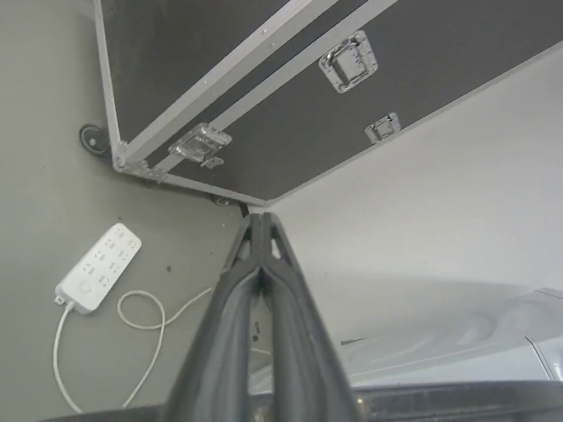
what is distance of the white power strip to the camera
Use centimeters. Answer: 67.8 cm
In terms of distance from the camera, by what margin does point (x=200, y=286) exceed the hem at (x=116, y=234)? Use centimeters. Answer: No hem visible
